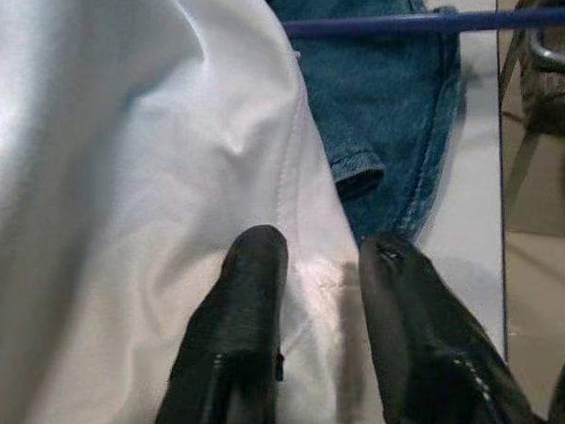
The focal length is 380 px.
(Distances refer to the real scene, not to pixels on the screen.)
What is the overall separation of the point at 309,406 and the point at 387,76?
15.8 centimetres

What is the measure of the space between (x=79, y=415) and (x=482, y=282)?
120 millimetres

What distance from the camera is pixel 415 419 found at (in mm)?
62

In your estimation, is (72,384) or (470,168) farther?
(470,168)

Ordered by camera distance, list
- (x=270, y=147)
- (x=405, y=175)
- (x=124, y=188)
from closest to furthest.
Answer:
(x=124, y=188), (x=270, y=147), (x=405, y=175)

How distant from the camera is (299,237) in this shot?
120 millimetres

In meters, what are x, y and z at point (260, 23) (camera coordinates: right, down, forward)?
(-0.007, -0.063, 0.125)

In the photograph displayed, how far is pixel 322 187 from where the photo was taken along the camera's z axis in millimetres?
129

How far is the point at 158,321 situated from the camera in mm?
86

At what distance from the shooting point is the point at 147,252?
0.094 meters

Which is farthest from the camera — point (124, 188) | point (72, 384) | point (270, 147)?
point (270, 147)

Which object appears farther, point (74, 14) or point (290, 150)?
point (290, 150)

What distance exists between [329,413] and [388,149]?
10.7 cm

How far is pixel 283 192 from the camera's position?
12.3cm

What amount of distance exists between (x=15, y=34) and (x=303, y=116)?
0.269ft

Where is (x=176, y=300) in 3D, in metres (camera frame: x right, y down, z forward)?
(-0.026, 0.021, 0.091)

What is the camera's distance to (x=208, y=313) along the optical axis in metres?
0.065

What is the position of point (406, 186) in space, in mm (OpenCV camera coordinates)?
(49, -10, 148)

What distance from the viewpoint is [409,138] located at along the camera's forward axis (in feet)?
0.531

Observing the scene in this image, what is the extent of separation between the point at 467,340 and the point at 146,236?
7.5cm

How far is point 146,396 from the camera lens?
0.075 m

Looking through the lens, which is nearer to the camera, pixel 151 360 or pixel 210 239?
pixel 151 360
